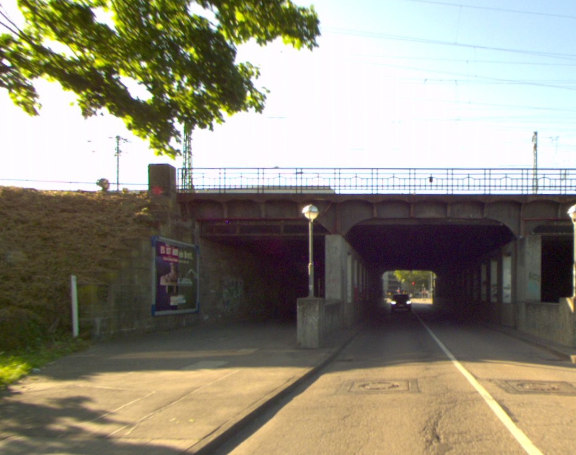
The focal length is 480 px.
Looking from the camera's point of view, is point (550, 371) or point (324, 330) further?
point (324, 330)

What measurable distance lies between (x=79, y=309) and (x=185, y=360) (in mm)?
4344

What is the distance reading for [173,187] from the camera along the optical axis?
71.9ft

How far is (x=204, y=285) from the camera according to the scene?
22708 mm

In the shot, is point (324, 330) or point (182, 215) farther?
point (182, 215)

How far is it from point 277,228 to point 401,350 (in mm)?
10460

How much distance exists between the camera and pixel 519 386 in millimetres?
7881

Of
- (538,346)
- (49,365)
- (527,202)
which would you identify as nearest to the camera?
(49,365)

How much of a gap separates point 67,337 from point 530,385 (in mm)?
12263

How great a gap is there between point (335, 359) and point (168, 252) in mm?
9059

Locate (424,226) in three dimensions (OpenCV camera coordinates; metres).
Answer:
(5.91, -0.07, 20.23)

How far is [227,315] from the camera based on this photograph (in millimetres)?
25038

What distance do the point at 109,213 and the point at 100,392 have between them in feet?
41.1

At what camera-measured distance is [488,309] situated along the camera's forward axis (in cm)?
2505

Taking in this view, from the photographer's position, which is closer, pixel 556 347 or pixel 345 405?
pixel 345 405

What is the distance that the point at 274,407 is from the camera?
23.3 ft

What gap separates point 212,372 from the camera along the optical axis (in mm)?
10268

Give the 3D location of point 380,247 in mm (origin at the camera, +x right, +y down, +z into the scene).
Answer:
(6103, 1249, 30626)

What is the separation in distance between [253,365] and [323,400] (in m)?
3.82

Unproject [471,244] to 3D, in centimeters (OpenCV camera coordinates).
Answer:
(1039, 85, 2598)

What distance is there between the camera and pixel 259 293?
30542 mm

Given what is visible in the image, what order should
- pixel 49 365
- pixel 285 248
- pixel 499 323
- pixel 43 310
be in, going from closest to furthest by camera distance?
pixel 49 365 → pixel 43 310 → pixel 499 323 → pixel 285 248

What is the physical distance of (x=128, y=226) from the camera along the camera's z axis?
19.3 metres
